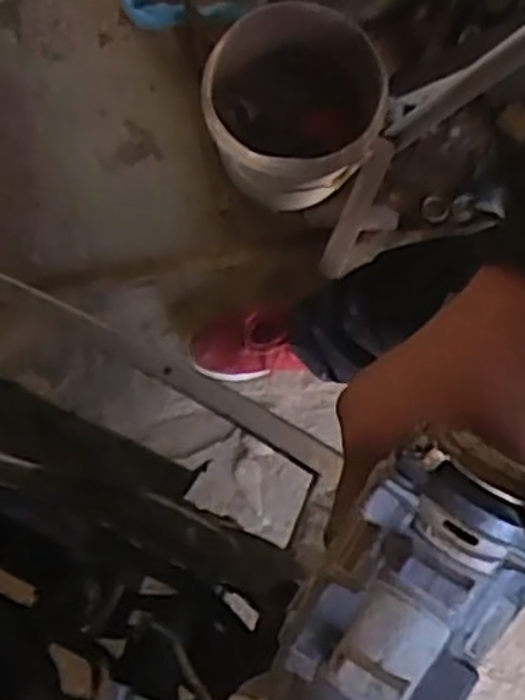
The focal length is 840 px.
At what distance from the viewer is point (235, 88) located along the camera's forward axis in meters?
1.257

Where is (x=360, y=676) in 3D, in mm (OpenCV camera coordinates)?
(31, 103, 283)

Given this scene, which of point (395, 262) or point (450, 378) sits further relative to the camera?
point (395, 262)

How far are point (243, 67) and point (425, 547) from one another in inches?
42.69

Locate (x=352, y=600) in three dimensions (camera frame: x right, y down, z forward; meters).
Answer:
(0.029, 0.081, 0.287)

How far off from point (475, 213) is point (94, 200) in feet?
2.083

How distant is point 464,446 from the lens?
0.289 metres

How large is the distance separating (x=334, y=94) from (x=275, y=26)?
0.153 metres

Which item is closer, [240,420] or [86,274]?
[240,420]

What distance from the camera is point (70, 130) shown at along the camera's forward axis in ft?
4.620

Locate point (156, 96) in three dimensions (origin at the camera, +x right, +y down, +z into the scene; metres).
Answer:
(-0.188, -0.452, 1.458)

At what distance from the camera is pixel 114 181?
1403 mm

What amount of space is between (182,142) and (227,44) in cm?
26.9

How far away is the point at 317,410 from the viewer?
4.495 feet

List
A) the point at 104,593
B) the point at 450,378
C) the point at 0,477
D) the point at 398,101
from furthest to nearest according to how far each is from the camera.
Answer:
1. the point at 398,101
2. the point at 104,593
3. the point at 0,477
4. the point at 450,378

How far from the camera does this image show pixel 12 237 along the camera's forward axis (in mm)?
1412

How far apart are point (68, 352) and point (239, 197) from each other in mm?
380

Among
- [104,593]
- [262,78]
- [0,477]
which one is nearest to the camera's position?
[0,477]

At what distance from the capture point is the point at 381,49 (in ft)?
4.801

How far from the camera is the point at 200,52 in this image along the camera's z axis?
1454mm

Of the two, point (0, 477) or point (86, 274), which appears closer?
point (0, 477)

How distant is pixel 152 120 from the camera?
144.4 centimetres

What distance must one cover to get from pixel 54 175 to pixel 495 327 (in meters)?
1.196
